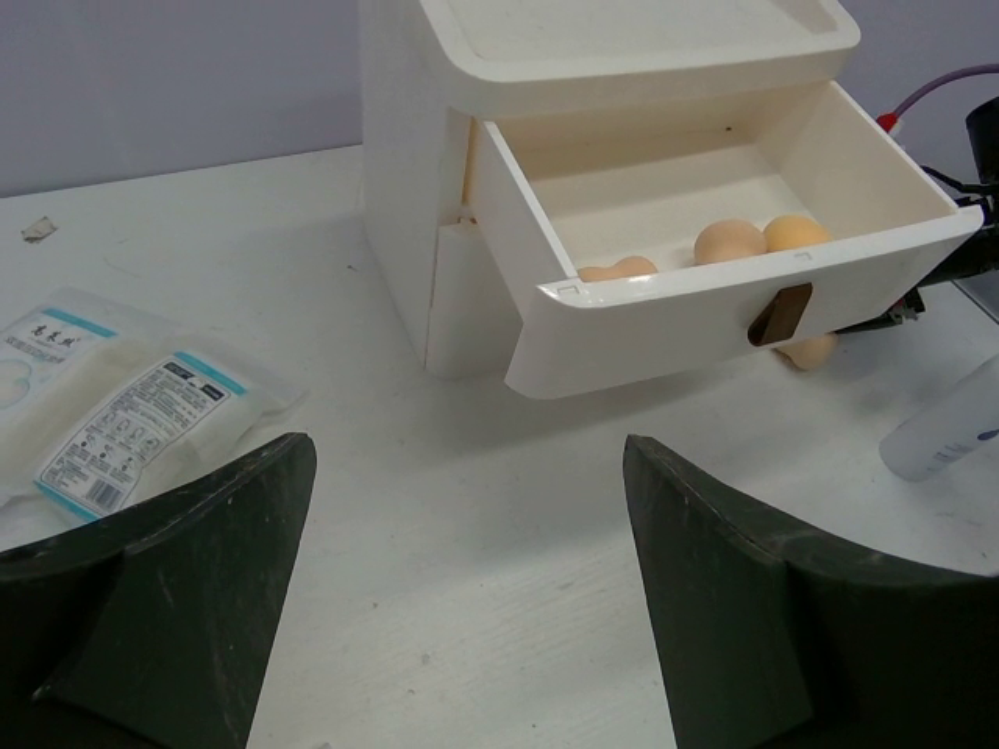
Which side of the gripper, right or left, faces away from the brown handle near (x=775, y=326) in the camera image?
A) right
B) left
B) left
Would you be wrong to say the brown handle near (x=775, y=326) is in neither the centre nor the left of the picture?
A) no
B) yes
A) no
